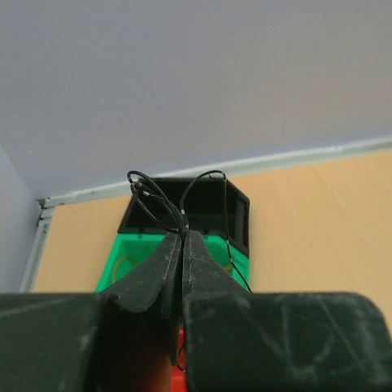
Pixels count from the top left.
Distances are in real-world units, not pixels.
What's the length of the vector from pixel (224, 58) to pixel (335, 181)? Round it. Answer in a sentence.
In the real scene, pixel (224, 58) and pixel (335, 181) are separated by 29 cm, point to point.

What's the camera's distance to pixel (9, 101)? Round it. Answer in a sentence.
Seen from the camera, pixel (9, 101) lies at a depth of 51 cm.

What's the depth to pixel (1, 273)? Round it. Answer in a sentence.
From the viewpoint of this photo, pixel (1, 273) is 49 cm away.

What's the camera's distance to pixel (115, 110)? Round it. Answer in a sentence.
Pixel (115, 110) is at a depth of 55 cm.

Tell me: pixel (224, 58) or pixel (126, 172), which is nearer the camera? Answer in a sentence.
Of pixel (126, 172) and pixel (224, 58), the one nearer the lens is pixel (224, 58).

Quick check: how far is pixel (145, 147) from pixel (9, 101)? Round it. Answer in a sentence.
distance from pixel (145, 147) to pixel (9, 101) is roughly 23 cm

